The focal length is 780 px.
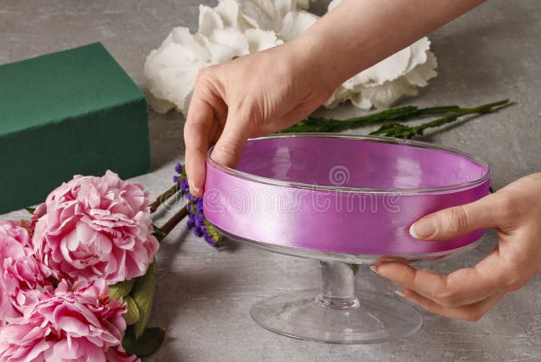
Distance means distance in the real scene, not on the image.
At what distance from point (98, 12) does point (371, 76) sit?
0.73 metres

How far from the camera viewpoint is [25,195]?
1191 millimetres

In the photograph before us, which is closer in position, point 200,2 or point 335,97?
point 335,97

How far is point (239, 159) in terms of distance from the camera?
2.96 feet

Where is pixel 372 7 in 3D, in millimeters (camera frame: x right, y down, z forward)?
(125, -211, 950)

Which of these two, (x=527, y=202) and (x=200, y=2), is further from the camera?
(x=200, y=2)

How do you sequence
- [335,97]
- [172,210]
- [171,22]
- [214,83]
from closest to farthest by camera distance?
[214,83], [172,210], [335,97], [171,22]

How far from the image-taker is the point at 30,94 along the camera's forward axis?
124 centimetres

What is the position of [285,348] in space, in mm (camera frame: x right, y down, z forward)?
(18, 195, 906)

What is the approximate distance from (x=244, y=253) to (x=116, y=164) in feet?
0.96

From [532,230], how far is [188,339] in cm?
41

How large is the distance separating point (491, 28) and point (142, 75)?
774mm

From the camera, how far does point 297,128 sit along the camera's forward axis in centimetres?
126

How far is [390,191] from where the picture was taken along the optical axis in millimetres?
742

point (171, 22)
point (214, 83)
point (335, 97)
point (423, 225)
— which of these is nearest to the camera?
point (423, 225)

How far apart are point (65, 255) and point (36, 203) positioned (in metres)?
0.40

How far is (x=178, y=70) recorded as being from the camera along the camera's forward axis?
1.36 m

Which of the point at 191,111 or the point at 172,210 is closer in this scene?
the point at 191,111

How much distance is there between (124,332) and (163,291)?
0.16 meters

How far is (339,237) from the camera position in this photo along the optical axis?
764mm

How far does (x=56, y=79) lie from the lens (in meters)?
1.29

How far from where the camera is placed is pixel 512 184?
2.57ft

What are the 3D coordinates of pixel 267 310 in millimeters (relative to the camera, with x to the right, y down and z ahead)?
(-4, 159, 960)
